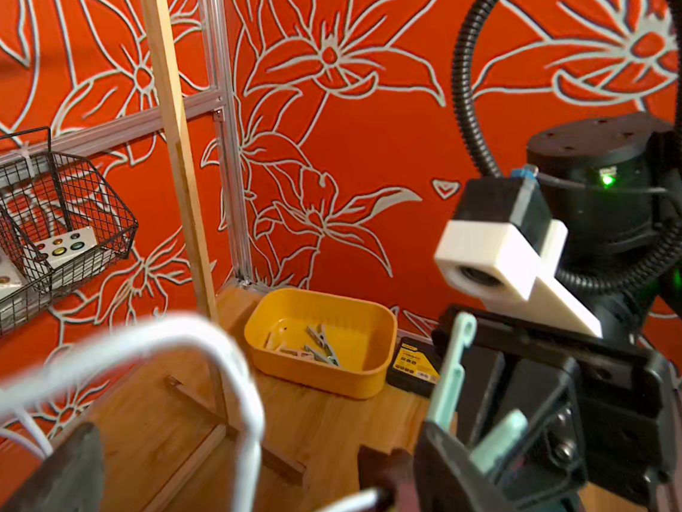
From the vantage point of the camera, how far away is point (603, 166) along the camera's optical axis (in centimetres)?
22.8

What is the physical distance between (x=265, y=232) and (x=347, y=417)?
434 mm

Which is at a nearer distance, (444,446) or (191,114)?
(444,446)

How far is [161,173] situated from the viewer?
68.5 centimetres

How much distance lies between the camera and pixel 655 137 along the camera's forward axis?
231 millimetres

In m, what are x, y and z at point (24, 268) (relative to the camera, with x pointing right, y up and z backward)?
(-0.356, -0.015, -0.396)

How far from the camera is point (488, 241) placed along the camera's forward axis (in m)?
0.176

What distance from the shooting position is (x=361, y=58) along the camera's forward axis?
0.662 metres

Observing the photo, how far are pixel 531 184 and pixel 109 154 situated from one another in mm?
602

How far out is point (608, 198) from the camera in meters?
0.233

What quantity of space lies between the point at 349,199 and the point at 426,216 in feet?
0.467

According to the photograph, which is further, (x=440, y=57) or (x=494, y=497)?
(x=440, y=57)

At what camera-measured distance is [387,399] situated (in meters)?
0.672

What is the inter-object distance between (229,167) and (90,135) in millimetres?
357

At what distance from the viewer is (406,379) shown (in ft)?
2.237

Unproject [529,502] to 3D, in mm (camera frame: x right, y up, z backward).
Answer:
(80, -101, -212)

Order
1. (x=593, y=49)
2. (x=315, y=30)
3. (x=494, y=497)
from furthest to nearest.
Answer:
(x=315, y=30), (x=593, y=49), (x=494, y=497)

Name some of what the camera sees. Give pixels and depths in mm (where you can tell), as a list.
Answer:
- mint-green plastic clothespin (451, 369): 205 mm
- thin white wire hanger (249, 413)
